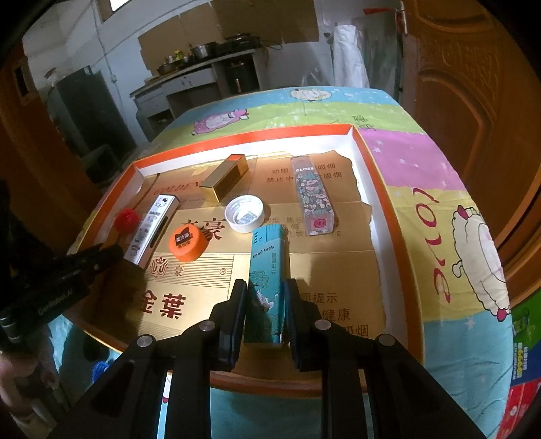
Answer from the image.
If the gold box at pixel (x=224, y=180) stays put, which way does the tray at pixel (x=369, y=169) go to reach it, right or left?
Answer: left
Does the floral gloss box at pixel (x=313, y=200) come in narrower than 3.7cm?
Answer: yes
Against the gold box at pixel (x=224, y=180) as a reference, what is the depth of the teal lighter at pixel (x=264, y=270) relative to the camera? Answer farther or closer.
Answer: closer
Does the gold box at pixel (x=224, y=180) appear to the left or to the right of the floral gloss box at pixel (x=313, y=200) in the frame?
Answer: left
